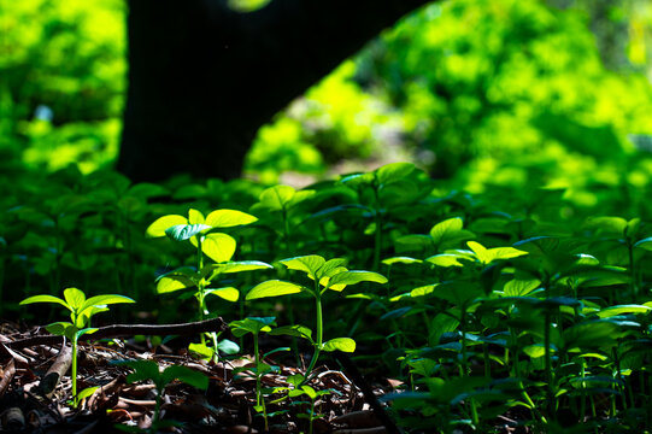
In camera coordinates, the seedling leaf @ column 356, row 277 has a depth of 78.3 cm.
The point at column 274, row 217 and the seedling leaf @ column 356, row 277 are 29.0 cm apart.
By my estimate, the green leaf @ column 241, row 267 is 81.1 cm from the camera.
Weighing the small stick @ column 130, row 333 against the point at column 274, row 217 for camera distance, the nearer is the small stick @ column 130, row 333.
From where the picture was taken, the plant stem @ column 318, row 333 is about 78.6 cm away.
